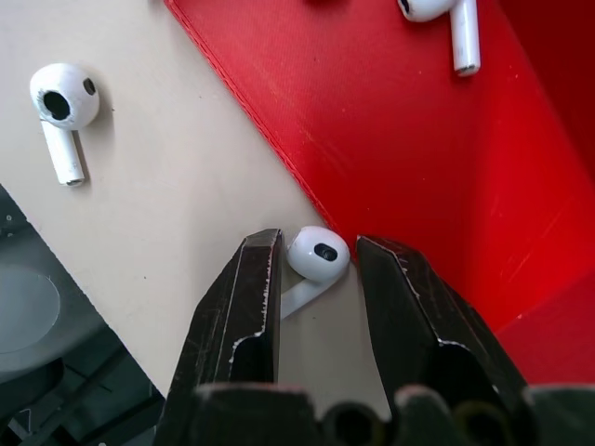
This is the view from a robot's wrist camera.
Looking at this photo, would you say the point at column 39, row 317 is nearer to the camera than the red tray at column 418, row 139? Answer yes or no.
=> no
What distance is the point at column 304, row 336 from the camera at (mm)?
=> The camera is 111 millimeters from the point at column 304, row 336.
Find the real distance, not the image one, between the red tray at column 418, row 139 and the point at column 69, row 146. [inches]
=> Estimated: 3.7 inches.
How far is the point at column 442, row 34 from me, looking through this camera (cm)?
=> 9.6 centimeters from the camera.
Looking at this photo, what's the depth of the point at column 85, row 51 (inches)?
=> Around 3.8 inches.
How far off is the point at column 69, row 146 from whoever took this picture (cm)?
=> Depth: 9.7 centimeters.
